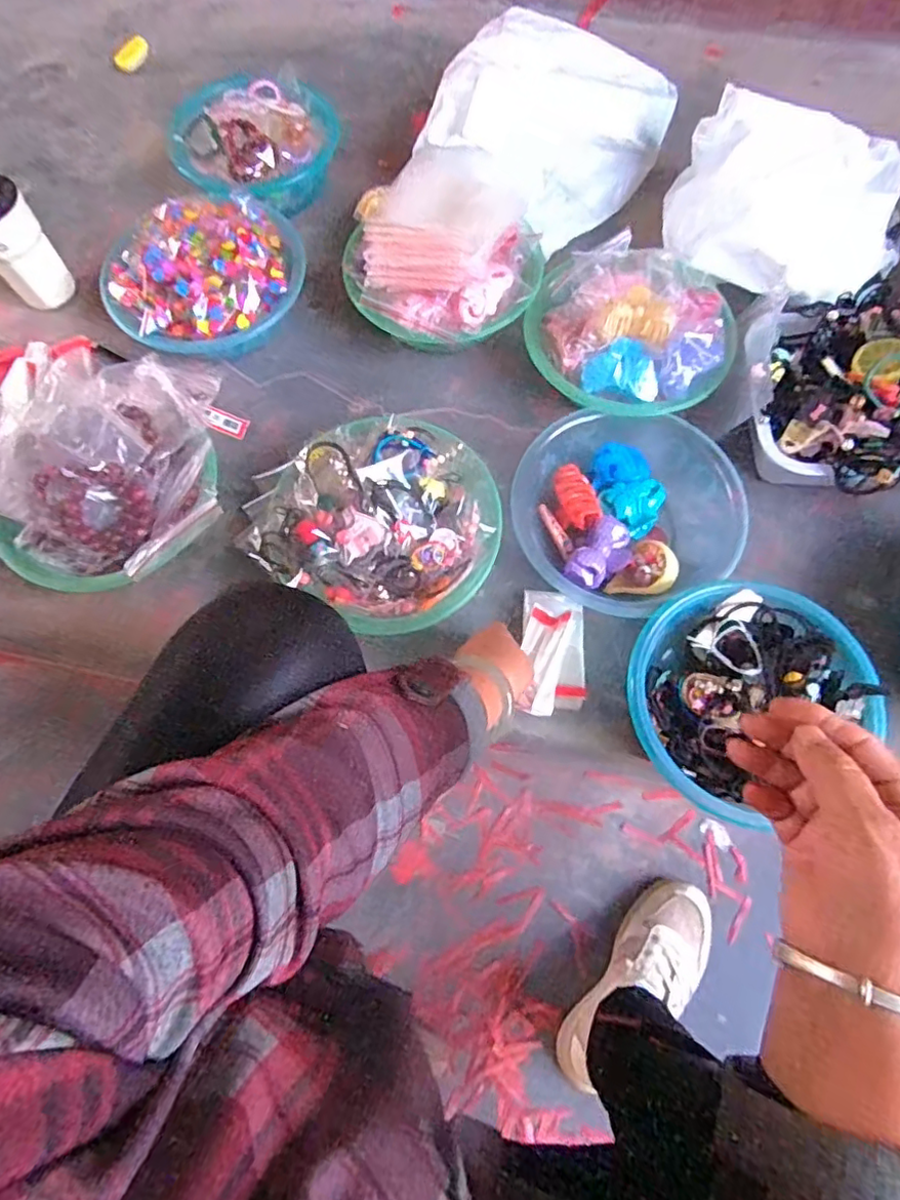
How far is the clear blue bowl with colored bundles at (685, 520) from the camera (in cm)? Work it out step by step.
Endpoints: (509, 514), (749, 514)
Real size ~ 26.7 cm
Apparent size = 749 - 509 = 240 px
Focal length ~ 600 px
Depth = focal length * real size / apparent size = 600 * 26.7 / 240 = 66.8 cm
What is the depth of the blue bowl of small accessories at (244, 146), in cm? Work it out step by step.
Endpoints: (168, 143), (338, 143)
Real size ~ 23.4 cm
Apparent size = 338 - 168 = 170 px
Depth = focal length * real size / apparent size = 600 * 23.4 / 170 = 82.6 cm
